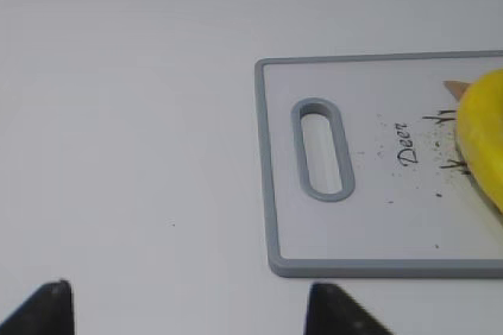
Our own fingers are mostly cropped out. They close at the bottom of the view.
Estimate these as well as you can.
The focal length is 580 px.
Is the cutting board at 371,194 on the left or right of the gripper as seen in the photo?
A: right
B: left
A: right
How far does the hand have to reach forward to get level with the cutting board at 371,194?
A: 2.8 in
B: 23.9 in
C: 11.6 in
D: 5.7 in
C: 11.6 in
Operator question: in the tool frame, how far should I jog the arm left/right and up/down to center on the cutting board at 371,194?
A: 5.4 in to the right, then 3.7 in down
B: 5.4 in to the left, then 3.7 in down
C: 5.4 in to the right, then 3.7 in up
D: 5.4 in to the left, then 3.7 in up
A: 5.4 in to the right, then 3.7 in down
